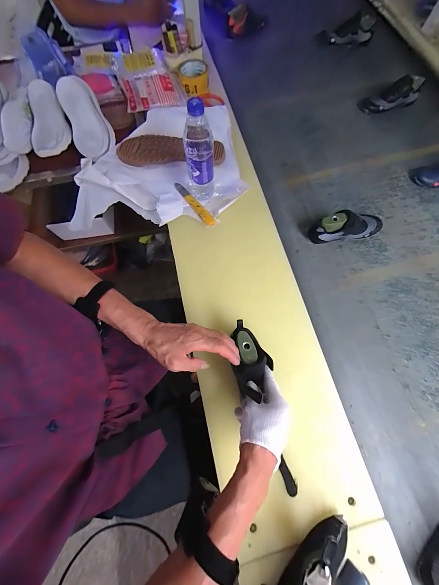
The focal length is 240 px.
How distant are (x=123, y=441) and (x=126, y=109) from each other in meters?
0.834

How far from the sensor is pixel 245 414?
355mm

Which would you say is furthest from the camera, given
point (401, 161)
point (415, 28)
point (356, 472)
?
point (415, 28)

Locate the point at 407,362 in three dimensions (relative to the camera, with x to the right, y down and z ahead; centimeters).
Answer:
(43.9, 16.3, 55.4)

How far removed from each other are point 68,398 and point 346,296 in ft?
1.990

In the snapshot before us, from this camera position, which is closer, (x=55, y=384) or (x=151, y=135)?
(x=55, y=384)

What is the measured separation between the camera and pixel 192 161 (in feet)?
1.655

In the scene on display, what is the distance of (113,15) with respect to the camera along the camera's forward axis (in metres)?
0.877

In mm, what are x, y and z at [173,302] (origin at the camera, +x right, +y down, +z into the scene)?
(-124, 27, 646)

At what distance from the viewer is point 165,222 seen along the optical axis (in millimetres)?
591

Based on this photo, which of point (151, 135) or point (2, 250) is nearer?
point (2, 250)

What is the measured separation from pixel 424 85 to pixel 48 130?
4.030 ft

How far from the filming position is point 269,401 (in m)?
0.368

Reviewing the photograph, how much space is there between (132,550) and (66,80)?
1636mm

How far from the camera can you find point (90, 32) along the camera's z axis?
89.1cm

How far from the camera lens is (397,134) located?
85.1 cm

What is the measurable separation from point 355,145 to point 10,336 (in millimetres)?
1021

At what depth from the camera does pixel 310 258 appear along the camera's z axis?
635 millimetres

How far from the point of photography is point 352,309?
59.2cm

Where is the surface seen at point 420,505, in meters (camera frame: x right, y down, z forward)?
(0.397, 0.421, 0.469)

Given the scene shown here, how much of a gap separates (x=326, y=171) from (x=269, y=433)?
75.6 centimetres

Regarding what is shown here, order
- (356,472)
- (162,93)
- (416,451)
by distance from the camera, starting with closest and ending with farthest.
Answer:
(356,472) < (416,451) < (162,93)

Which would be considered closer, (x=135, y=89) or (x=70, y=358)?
(x=70, y=358)
